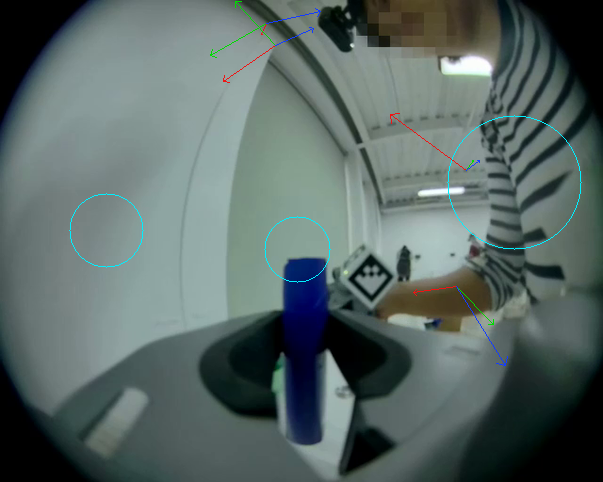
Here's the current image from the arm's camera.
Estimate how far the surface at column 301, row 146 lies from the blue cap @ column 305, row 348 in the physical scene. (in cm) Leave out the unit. 106
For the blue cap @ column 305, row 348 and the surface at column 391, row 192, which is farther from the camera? surface at column 391, row 192
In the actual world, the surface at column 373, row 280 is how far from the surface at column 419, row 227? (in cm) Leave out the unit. 460
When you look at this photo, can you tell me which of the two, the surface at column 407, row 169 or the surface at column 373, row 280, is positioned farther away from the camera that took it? surface at column 407, row 169
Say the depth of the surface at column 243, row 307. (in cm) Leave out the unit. 46
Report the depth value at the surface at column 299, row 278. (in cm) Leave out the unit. 10
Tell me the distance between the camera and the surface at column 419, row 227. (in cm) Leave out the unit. 340
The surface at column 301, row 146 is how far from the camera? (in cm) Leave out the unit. 86
